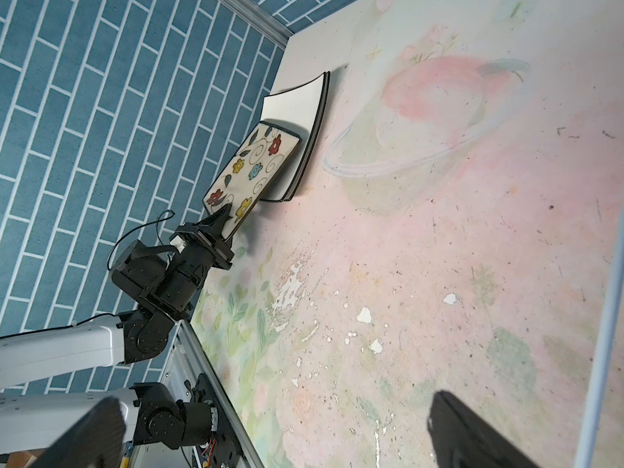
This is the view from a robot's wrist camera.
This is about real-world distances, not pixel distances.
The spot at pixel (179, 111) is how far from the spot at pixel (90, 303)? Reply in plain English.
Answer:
About 18.3 inches, straight-line.
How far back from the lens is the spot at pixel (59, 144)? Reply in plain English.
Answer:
22.3 inches or so.
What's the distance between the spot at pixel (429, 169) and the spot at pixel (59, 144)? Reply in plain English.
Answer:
The distance is about 26.6 inches.
